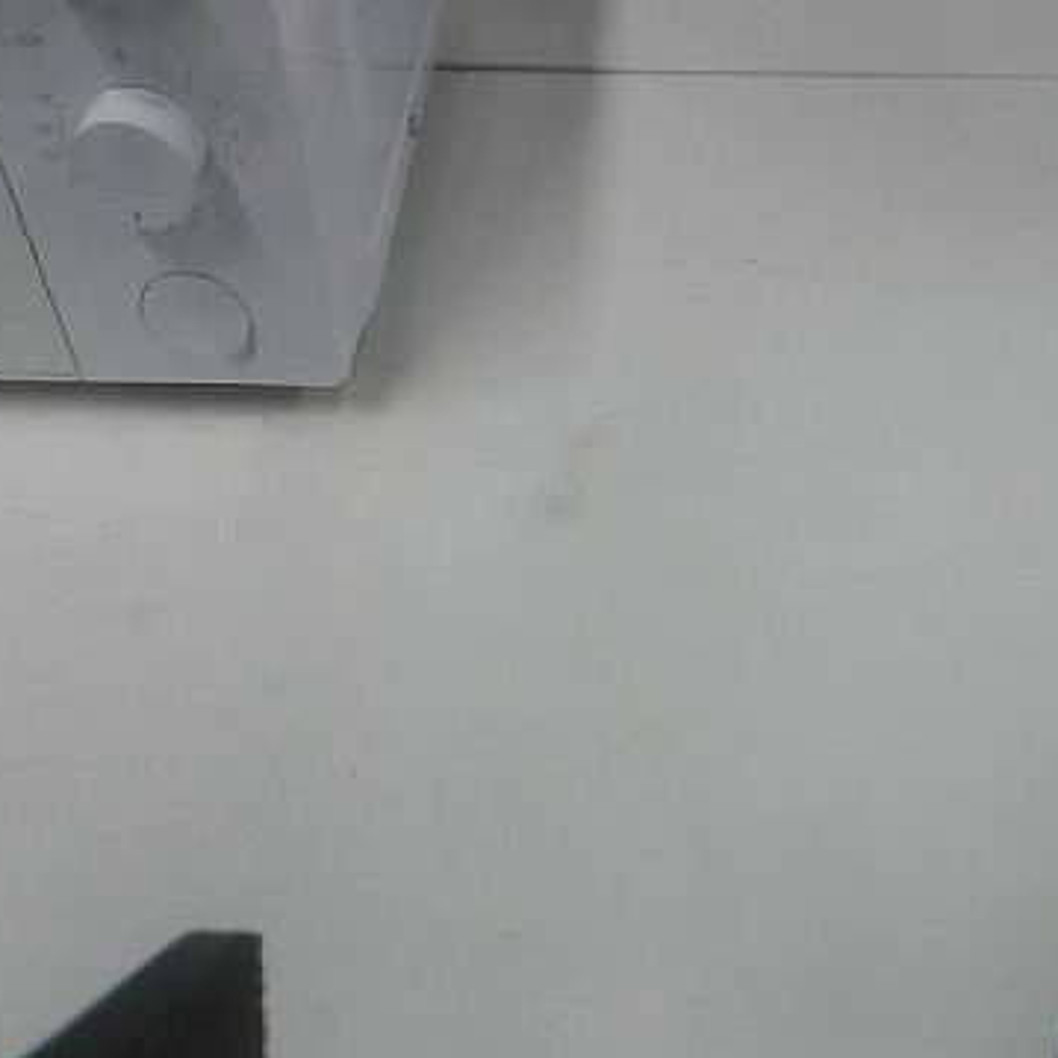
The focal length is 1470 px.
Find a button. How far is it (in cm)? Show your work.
Pixel: (198, 313)
Endpoints: (139, 316), (249, 316)
Apparent span = 249 - 139 = 110 px
True span ≈ 3.6 cm
Depth = focal length × true span / apparent span = 1470 × 3.6 / 110 = 48.1 cm
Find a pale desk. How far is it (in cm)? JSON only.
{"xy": [841, 590], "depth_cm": 47.9}
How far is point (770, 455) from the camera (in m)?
0.520
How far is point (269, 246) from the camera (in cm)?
46.9
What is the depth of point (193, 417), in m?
0.528
